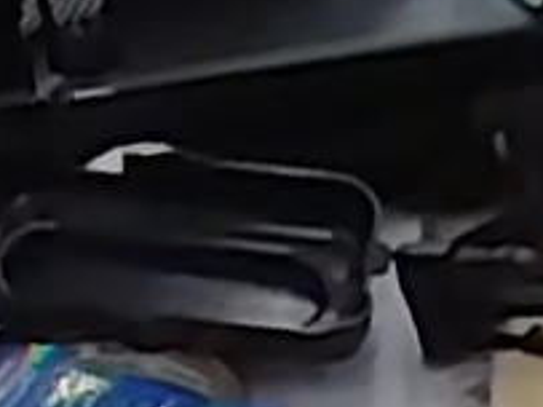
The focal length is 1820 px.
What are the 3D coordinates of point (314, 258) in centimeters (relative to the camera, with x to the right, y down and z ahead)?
(1.1, 1.5, 48.5)

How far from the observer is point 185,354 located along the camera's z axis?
455mm

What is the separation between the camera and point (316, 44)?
547mm

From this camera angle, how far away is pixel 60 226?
1.589ft

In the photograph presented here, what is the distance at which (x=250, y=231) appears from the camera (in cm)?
48.3

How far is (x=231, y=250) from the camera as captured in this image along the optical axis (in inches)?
19.11

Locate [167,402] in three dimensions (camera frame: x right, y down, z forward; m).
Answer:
(-0.025, 0.047, 0.433)

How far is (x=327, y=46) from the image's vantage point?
1.799 feet

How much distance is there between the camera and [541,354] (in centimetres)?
45.0

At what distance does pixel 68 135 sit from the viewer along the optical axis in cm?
53.6

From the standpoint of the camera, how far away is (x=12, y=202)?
1.603 ft
